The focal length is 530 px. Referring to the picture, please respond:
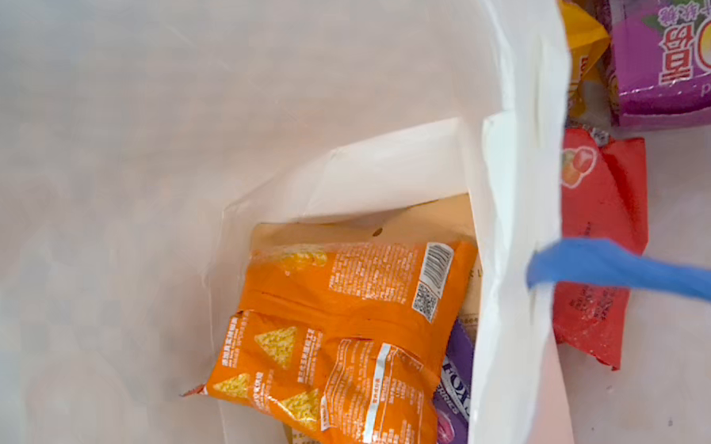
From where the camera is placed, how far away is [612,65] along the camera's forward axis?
31.1 centimetres

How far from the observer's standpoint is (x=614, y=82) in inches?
12.11

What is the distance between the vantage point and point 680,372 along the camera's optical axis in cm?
28.4

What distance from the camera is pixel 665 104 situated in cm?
29.3

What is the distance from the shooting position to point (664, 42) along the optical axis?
0.950 feet

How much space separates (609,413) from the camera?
0.967ft

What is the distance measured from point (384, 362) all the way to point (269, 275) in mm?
75

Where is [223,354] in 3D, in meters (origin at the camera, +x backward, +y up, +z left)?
(-0.267, -0.062, 0.062)

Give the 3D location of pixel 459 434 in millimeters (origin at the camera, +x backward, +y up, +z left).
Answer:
(-261, -104, -55)

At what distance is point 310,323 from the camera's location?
0.901ft

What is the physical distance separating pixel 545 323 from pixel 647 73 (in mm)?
268

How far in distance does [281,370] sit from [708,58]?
0.273 m

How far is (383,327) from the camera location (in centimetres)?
26.4

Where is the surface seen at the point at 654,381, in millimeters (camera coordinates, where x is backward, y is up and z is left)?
(-289, -90, -182)

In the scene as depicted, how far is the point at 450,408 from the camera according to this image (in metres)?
0.268

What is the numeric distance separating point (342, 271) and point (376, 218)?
0.076 meters
